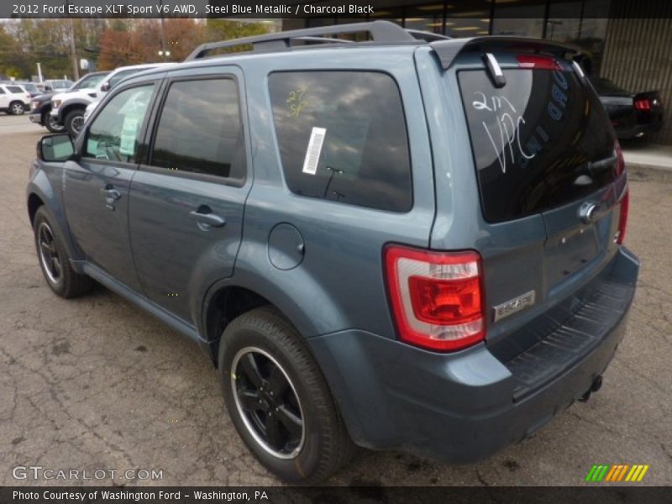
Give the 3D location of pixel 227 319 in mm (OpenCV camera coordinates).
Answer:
(-532, 331, 2537)

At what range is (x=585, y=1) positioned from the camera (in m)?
12.3

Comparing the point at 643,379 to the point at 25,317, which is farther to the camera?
the point at 25,317

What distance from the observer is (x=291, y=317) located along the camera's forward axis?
1.95m

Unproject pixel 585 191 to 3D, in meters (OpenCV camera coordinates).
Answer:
(1.01, -0.24, 2.11)

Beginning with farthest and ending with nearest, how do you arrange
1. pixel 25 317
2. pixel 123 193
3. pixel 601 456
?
pixel 25 317 > pixel 123 193 > pixel 601 456

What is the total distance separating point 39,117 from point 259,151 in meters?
17.3

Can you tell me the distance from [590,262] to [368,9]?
1706 cm

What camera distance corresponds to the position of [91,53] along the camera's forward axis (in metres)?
69.3

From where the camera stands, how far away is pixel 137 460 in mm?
2441

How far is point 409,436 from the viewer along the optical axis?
5.99ft

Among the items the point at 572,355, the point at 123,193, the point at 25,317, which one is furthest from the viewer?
the point at 25,317

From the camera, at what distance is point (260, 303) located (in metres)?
2.31

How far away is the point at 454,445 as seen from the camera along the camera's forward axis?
5.73 ft

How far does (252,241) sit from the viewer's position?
6.90ft

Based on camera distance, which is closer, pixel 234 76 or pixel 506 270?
pixel 506 270

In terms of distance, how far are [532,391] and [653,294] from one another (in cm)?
295

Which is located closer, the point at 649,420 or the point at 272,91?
the point at 272,91

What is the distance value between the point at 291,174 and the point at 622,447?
79.8 inches

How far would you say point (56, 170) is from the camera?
146 inches

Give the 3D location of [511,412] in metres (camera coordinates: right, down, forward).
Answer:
(0.58, 0.53, 1.73)

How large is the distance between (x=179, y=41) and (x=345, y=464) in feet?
204

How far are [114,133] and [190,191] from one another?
1.13 metres
